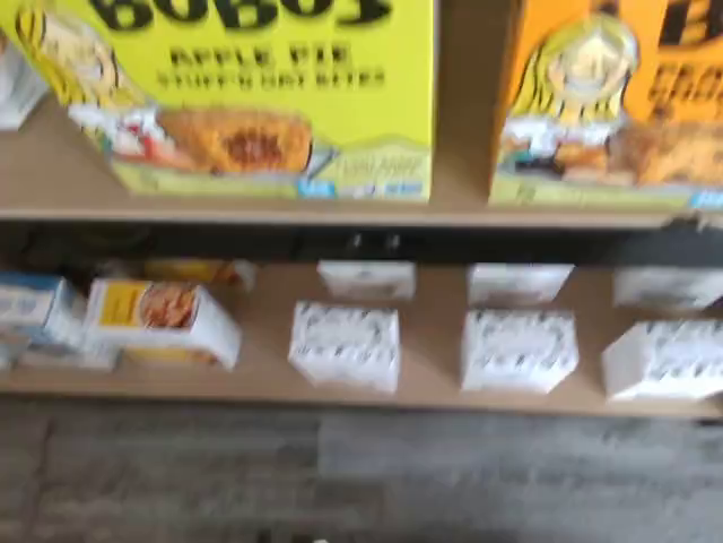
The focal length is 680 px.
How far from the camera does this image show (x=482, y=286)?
0.915 m

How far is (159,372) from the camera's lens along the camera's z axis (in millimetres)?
1008

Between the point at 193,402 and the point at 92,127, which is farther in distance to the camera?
the point at 193,402

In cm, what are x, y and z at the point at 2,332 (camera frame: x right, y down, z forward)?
(-46.6, 6.1, 86.8)

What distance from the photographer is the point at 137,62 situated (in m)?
0.254

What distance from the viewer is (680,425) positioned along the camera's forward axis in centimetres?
99.4

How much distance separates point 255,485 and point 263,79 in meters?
0.859

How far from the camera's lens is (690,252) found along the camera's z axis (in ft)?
1.183

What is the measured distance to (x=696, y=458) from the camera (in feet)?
3.210

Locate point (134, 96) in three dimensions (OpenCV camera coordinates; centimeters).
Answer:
(-9.4, -7.4, 27.3)

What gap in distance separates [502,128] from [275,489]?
33.33 inches

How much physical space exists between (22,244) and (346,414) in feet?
2.296

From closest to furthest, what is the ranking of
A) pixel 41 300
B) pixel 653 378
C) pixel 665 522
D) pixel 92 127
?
pixel 92 127
pixel 653 378
pixel 41 300
pixel 665 522

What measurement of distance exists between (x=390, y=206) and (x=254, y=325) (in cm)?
70.9

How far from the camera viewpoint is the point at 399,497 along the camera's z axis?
0.996 metres

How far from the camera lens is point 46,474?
105.0cm

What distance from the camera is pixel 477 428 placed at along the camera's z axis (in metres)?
1.017

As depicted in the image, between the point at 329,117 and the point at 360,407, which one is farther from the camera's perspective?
the point at 360,407

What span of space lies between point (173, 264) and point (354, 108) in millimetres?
712

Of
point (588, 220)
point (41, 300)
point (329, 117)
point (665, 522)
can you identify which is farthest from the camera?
point (665, 522)

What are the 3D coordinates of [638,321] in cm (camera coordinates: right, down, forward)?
(37.9, 5.4, 97.0)

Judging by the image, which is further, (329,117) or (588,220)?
(588,220)

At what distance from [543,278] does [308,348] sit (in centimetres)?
31.6
